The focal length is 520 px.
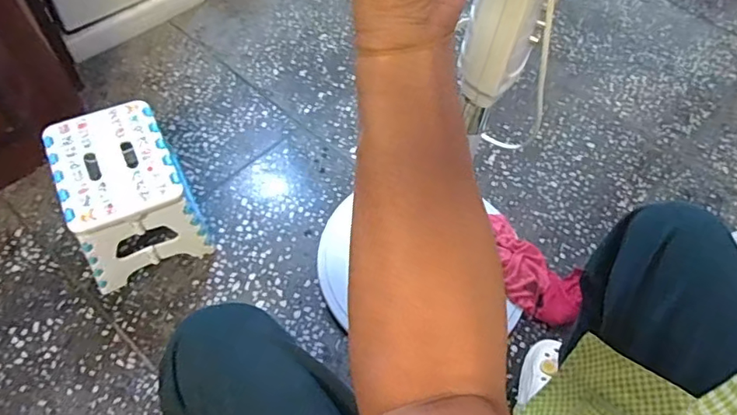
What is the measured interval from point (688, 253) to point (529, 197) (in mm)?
495

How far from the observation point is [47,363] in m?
0.759

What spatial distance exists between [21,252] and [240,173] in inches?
14.51

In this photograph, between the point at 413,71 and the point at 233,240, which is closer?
the point at 413,71

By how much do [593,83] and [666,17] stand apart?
13.37 inches

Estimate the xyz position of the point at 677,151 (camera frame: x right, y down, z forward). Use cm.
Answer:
(62.8, -11.3, 106.3)

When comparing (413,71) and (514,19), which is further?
(514,19)

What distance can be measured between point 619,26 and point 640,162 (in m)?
0.409

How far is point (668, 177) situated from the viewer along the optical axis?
103.0 centimetres

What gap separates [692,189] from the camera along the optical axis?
3.351 feet

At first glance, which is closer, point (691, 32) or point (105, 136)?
point (105, 136)

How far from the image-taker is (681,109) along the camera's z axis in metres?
1.127

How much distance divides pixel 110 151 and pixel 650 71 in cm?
112.0

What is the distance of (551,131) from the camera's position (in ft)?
3.506

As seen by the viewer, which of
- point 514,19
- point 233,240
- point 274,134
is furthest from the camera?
point 274,134

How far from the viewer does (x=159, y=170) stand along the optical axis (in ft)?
2.469

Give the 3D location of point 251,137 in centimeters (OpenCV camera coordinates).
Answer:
(-22.4, -13.5, 100.3)

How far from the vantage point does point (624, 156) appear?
1.051 metres

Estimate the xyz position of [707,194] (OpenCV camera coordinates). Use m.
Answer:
(0.656, -0.025, 1.014)

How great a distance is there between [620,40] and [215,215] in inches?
39.61

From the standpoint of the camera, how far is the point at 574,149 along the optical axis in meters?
1.052

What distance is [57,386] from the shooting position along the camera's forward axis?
0.744 metres

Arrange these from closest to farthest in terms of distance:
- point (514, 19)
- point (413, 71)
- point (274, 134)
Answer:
point (413, 71)
point (514, 19)
point (274, 134)
